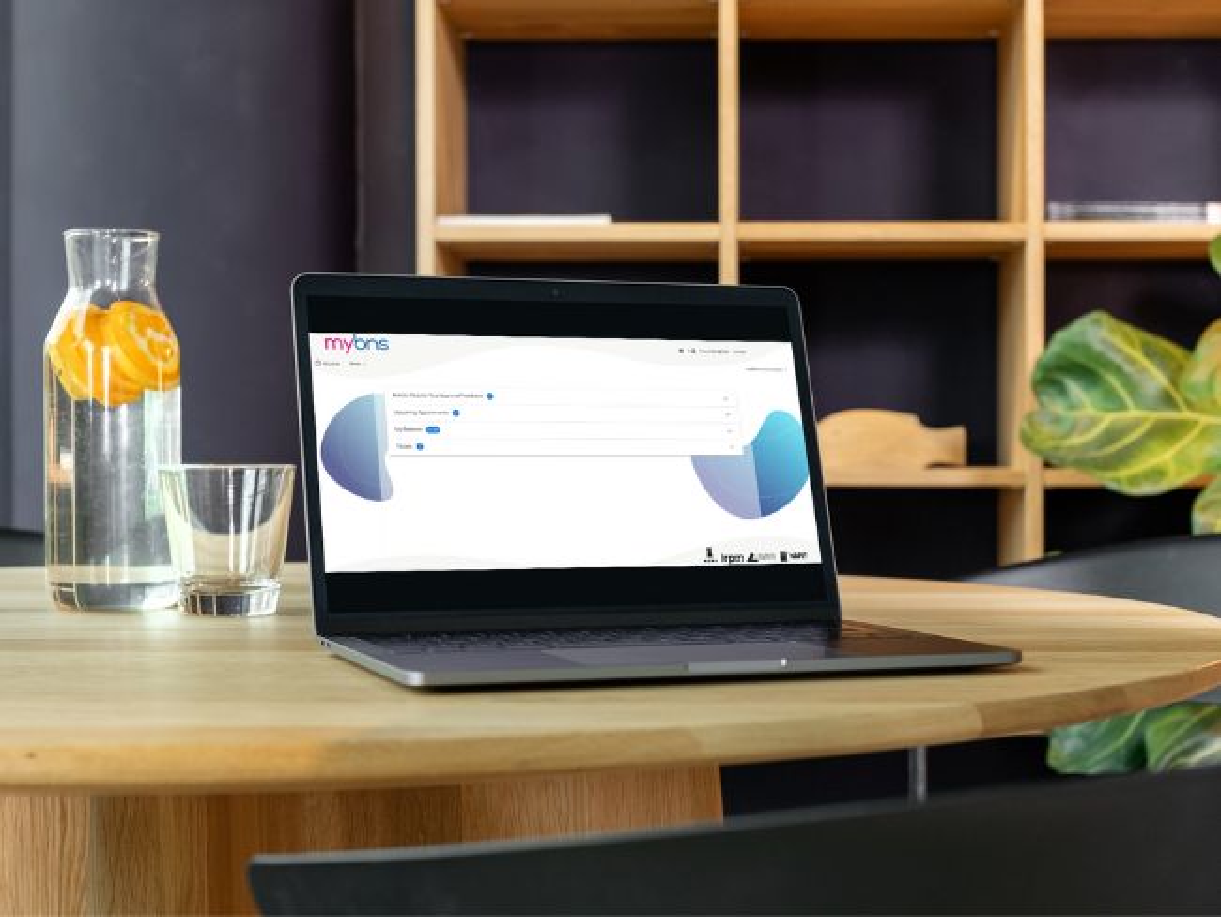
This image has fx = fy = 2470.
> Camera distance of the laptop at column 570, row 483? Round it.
Approximately 1.5 m.
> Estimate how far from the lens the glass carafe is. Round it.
Approximately 1.6 m.
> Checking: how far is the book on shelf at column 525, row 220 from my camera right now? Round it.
Approximately 3.2 m.
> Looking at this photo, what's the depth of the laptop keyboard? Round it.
Approximately 1.4 m.
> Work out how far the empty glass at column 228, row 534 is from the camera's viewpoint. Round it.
Approximately 1.5 m.
